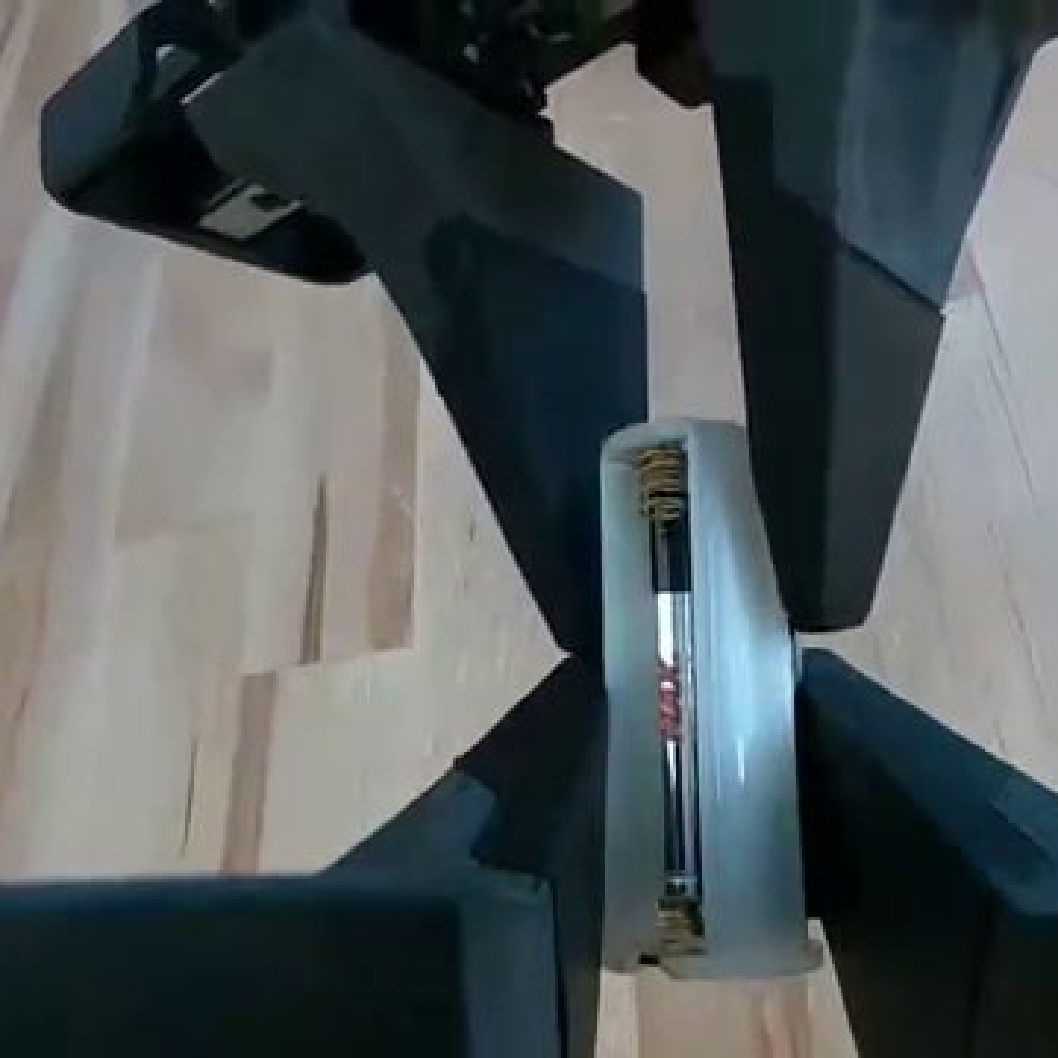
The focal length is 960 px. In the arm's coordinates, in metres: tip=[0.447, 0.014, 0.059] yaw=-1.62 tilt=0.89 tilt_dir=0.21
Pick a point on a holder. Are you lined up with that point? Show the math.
Holder: at (677, 733)
Spot straight below the gripper: (722, 693)
Error right in the image ~ 0.001 m
Error up in the image ~ -0.011 m
Image right, in the arm's axes = (cos(yaw), sin(yaw)) = (cos(-1.62), sin(-1.62)) = (-0.049, -0.999)
Image up, in the arm's axes = (-sin(yaw), cos(yaw)) = (0.999, -0.049)
Move = error right * image right + error up * image up = 0.001 * (-0.049, -0.999) + (-0.011) * (0.999, -0.049) = (-0.011, 0.000) m
Target = tip + move = (0.447, 0.014) + (-0.011, 0.000) = (0.436, 0.014) m
Distance to move = sqrt((-0.011)**2 + 0.000**2) = 0.011 m
Lined up (within 0.02 m)? 0.011 < 0.02, so yes
